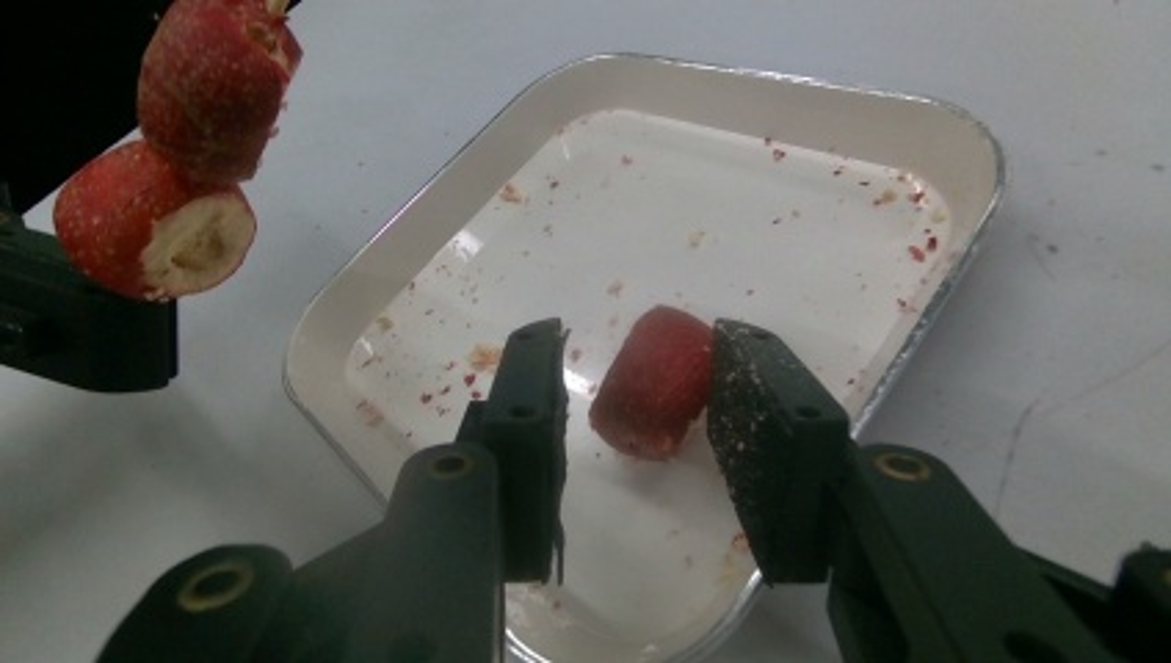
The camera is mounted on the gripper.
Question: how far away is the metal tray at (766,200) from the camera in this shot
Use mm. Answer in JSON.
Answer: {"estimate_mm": 162}

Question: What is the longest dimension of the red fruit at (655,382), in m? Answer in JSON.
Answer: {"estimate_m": 0.026}

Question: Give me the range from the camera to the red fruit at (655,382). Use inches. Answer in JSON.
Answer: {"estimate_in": 3.8}

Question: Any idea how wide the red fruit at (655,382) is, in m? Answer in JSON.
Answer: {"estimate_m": 0.016}

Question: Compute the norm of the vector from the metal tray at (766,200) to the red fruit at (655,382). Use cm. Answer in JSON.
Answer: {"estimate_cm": 8.6}

